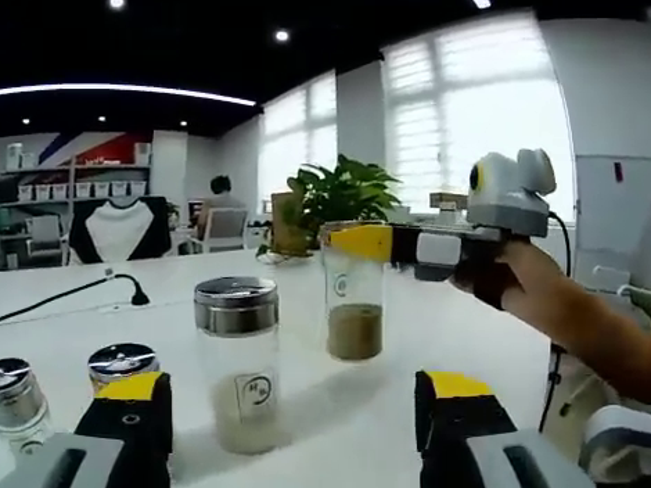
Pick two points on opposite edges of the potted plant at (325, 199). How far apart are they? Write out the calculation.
Actual size ≈ 37.5 cm
Opposite edges: (283, 218), (387, 173)
Apparent size = √((387 − 283)² + (218 − 173)²) = 113 px
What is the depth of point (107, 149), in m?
4.186
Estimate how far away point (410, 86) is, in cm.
227.7
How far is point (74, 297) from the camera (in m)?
0.489
